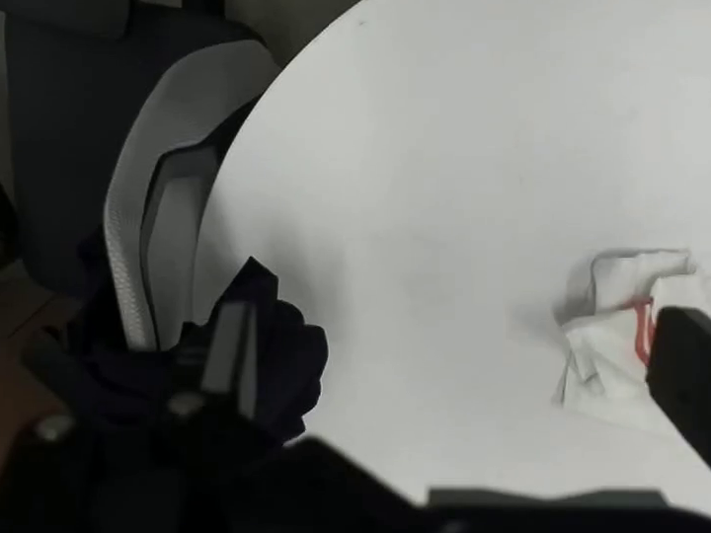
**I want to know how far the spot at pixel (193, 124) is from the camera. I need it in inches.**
It's roughly 28.4 inches from the lens.

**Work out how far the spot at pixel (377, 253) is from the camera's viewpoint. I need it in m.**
Roughly 0.795 meters.

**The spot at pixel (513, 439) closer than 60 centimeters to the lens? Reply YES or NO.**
NO

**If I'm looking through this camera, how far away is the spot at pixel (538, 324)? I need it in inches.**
It's roughly 31.2 inches from the lens.

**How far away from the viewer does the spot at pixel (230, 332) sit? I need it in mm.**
Around 143 millimeters.

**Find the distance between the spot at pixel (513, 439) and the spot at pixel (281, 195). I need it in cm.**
Looks like 39.2 centimeters.

